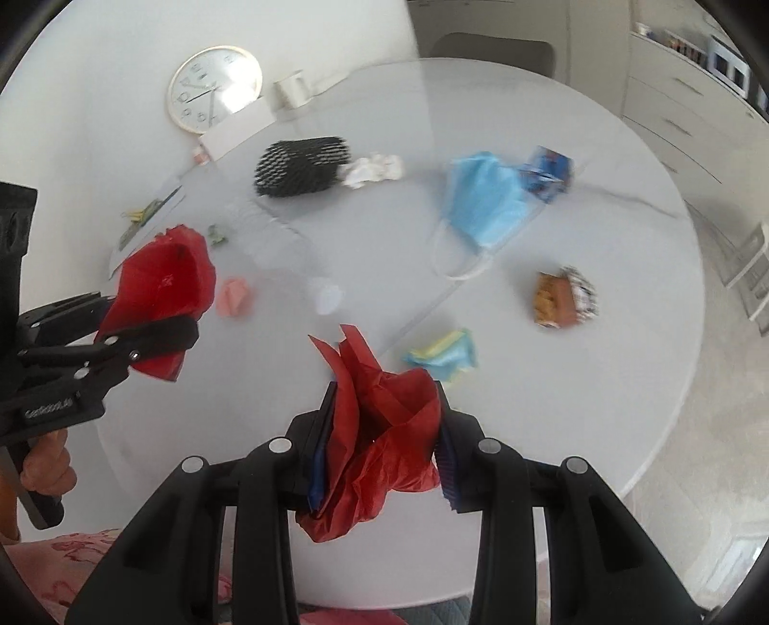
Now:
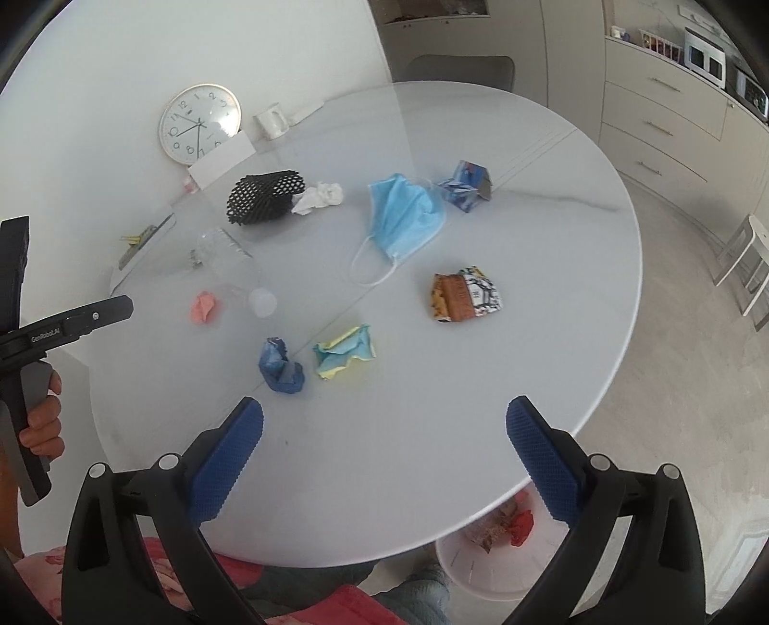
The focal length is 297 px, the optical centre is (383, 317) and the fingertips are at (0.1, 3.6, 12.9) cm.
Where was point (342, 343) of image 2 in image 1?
[443, 353]
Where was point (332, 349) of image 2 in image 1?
[431, 359]
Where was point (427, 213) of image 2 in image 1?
[517, 201]
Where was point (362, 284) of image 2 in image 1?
[448, 277]
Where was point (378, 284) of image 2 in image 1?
[468, 279]
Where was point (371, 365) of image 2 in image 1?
[473, 377]
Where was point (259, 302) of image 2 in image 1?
[323, 295]
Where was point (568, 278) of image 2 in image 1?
[651, 285]
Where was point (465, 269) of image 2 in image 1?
[565, 268]
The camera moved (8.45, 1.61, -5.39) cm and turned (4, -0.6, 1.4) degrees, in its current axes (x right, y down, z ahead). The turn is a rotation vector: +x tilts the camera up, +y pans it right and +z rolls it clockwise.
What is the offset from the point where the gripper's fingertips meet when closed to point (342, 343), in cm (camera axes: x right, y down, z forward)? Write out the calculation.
In image 1: (443, 353)
Lens distortion: small
Without the rotation = (443, 353) rotated by (-4, 0.6, -1.4) degrees = (448, 373)
Shift in x = 448 - 342 = 106 px
Pixels from centre = 448 - 383 = 65 px
Depth = (focal length * move right - pixels from centre * move ahead) / shift = (297 * 8.45 - 65 * (-5.39)) / 106 = (2509.65 - (-350.35)) / 106 = 2860 / 106 = 27.0 cm
Right of the camera = (x - centre x) * depth / focal length = (342 - 383) * 27.0 / 297 = -3.7 cm
Down from the camera = (y - centre y) * depth / focal length = (343 - 317) * 27.0 / 297 = 2.4 cm
From the fingertips = (right, down, depth) - fingertips = (-3.7, 2.4, 27.0) - (0.1, 3.6, 12.9) = (-3.8, -1.2, 14.1) cm
Would the fingertips close on that exact spot? no
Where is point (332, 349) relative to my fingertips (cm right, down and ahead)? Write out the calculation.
In image 1: (431, 359)
Lens distortion: small
Without the rotation = (431, 359) rotated by (-4, 0.6, -1.4) degrees = (436, 379)
Shift in x = 436 - 332 = 104 px
Pixels from centre = 436 - 383 = 53 px
Depth = (focal length * move right - pixels from centre * move ahead) / shift = (297 * 8.45 - 53 * (-5.39)) / 104 = (2509.65 - (-285.67)) / 104 = 2795.32 / 104 = 26.9 cm
Right of the camera = (x - centre x) * depth / focal length = (332 - 383) * 26.9 / 297 = -4.6 cm
Down from the camera = (y - centre y) * depth / focal length = (349 - 317) * 26.9 / 297 = 2.9 cm
From the fingertips = (right, down, depth) - fingertips = (-4.6, 2.9, 26.9) - (0.1, 3.6, 12.9) = (-4.7, -0.7, 14.0) cm
Would the fingertips close on that exact spot? no
